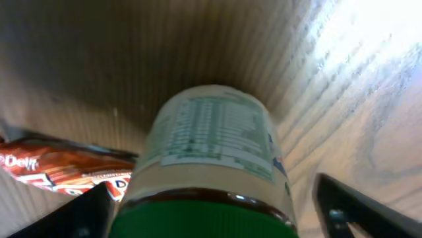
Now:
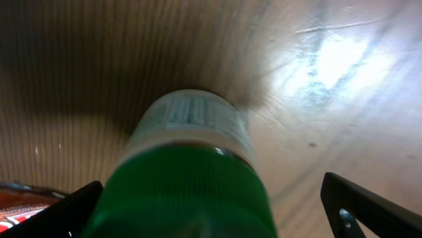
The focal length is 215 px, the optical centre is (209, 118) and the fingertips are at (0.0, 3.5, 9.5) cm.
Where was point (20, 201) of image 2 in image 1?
[103, 166]
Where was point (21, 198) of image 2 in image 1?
[102, 162]
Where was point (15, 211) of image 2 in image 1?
[100, 176]
